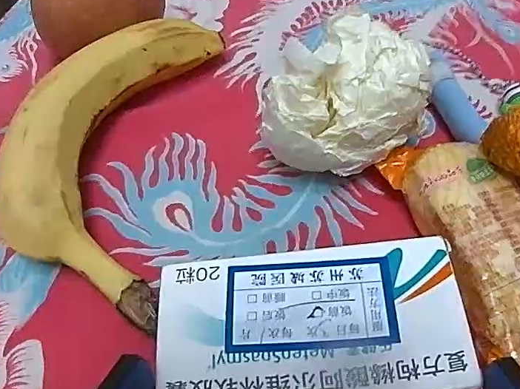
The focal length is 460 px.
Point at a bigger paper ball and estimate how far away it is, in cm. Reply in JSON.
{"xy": [347, 95], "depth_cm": 15.5}
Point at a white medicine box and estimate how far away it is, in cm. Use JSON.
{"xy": [303, 331], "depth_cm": 12.0}
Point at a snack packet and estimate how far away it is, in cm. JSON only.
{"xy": [510, 257], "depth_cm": 14.3}
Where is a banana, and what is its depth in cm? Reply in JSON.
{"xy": [51, 176], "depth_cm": 14.0}
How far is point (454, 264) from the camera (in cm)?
14.7
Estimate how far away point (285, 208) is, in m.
0.173
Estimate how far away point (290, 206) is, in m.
0.174
